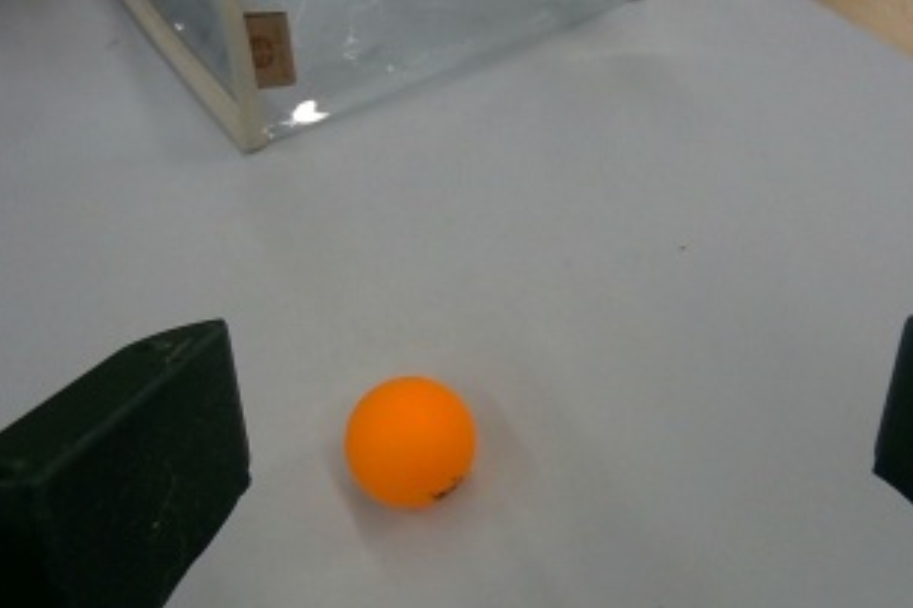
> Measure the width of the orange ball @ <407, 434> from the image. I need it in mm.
The width across the orange ball @ <407, 434> works out to 38 mm.
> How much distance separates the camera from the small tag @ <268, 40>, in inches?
The estimated depth of the small tag @ <268, 40> from the camera is 10.6 in.
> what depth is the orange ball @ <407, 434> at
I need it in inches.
Looking through the camera, the orange ball @ <407, 434> is about 7.4 in away.
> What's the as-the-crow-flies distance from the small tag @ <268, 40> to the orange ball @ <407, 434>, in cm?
The Euclidean distance from the small tag @ <268, 40> to the orange ball @ <407, 434> measures 19.0 cm.
